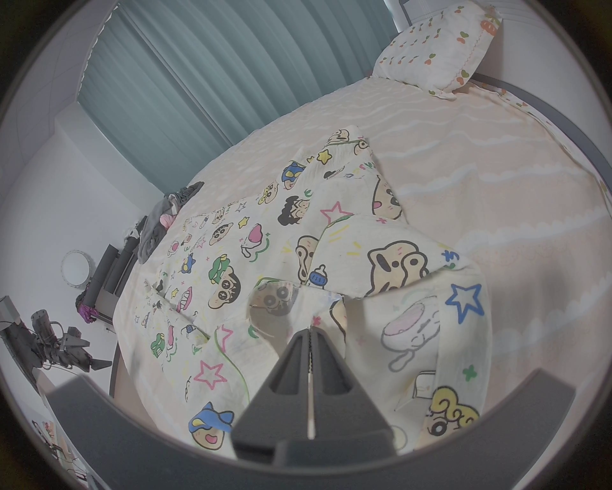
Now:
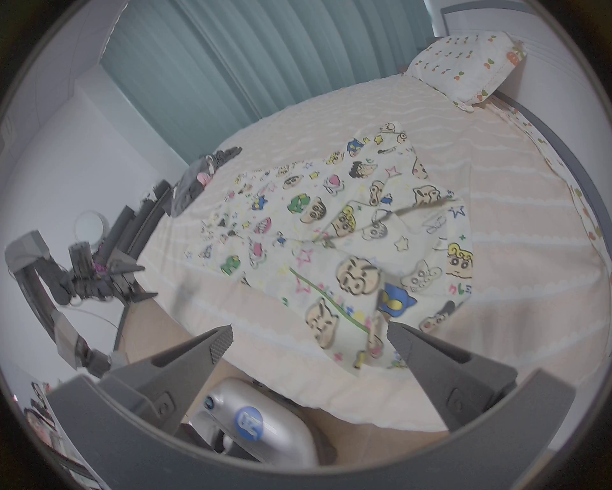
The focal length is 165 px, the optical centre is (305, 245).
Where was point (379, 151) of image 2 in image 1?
[326, 174]
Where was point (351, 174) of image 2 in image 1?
[281, 220]
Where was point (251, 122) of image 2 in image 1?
[222, 151]
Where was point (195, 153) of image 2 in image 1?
[174, 187]
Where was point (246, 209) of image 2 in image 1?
[179, 269]
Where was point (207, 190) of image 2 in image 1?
[167, 234]
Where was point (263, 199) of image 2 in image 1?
[191, 258]
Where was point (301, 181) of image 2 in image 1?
[228, 233]
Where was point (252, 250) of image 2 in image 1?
[167, 334]
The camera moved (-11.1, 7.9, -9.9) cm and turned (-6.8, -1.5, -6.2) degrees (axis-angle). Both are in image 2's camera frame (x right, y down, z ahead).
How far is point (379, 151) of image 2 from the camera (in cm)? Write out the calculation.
In image 1: (326, 174)
Lens distortion: too large to triangulate
Depth by eye ~ 30.2 cm
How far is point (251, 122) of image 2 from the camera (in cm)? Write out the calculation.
In image 1: (222, 151)
Lens distortion: too large to triangulate
Depth by eye ~ 143.7 cm
